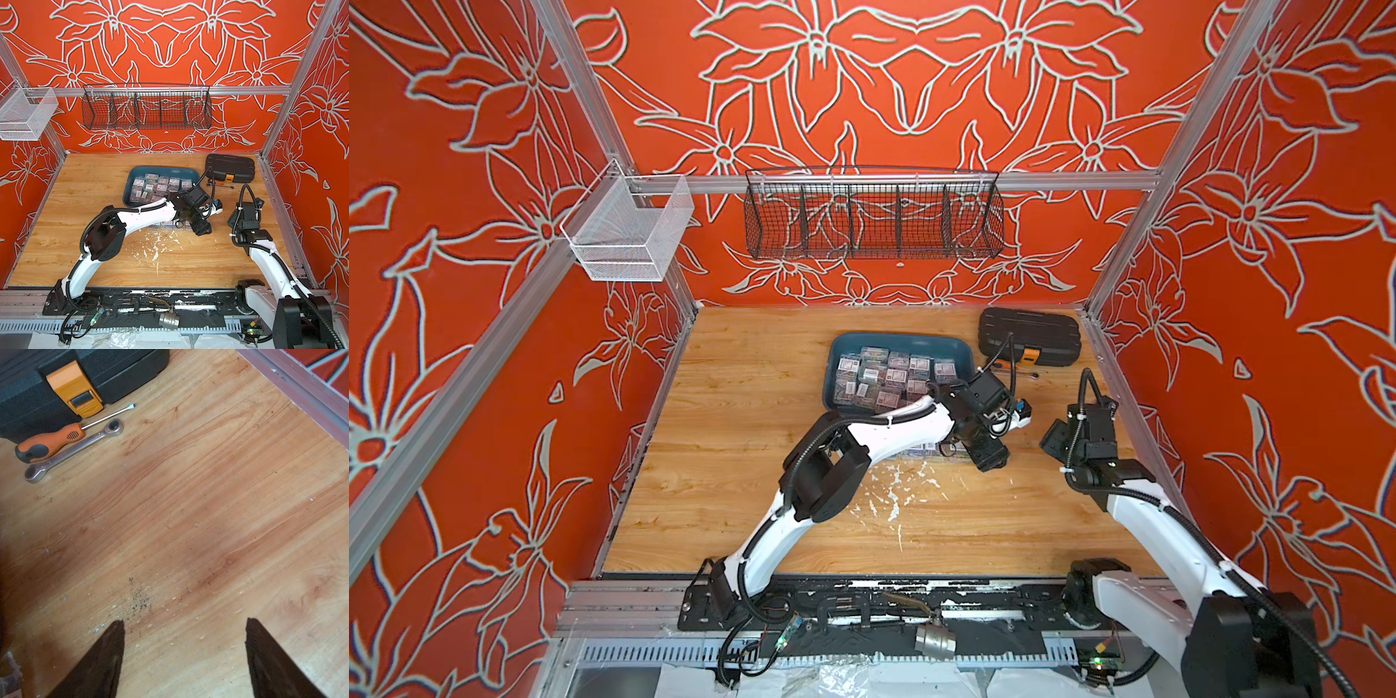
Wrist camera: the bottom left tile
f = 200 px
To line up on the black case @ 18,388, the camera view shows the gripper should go up.
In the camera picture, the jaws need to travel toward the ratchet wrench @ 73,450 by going up.
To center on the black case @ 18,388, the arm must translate left.
